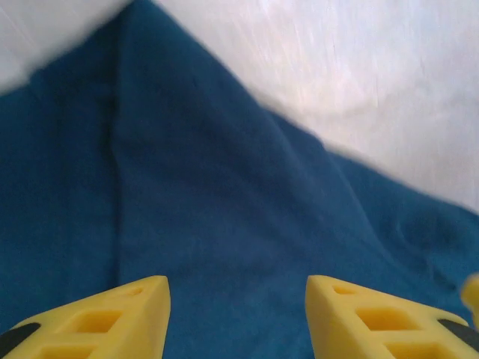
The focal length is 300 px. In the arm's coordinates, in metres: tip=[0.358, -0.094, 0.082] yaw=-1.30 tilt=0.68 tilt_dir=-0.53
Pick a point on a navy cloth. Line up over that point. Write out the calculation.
Navy cloth: at (145, 167)
Going straight down, the gripper lands at: (176, 252)
Offset right in the image ≈ -0.014 m
Offset up in the image ≈ 0.042 m
Image right, in the arm's axes = (cos(yaw), sin(yaw)) = (cos(-1.30), sin(-1.30)) = (0.267, -0.964)
Image up, in the arm's axes = (-sin(yaw), cos(yaw)) = (0.964, 0.267)
Move = offset right × image right + offset up × image up = -0.014 × (0.267, -0.964) + 0.042 × (0.964, 0.267) = (0.037, 0.025) m
Goal = tip + move = (0.358, -0.094) + (0.037, 0.025) = (0.395, -0.069) m
Distance to move = √(0.037² + 0.025²) = 0.045 m
Lined up already (within 0.02 m)? 0.045 ≥ 0.02, so no
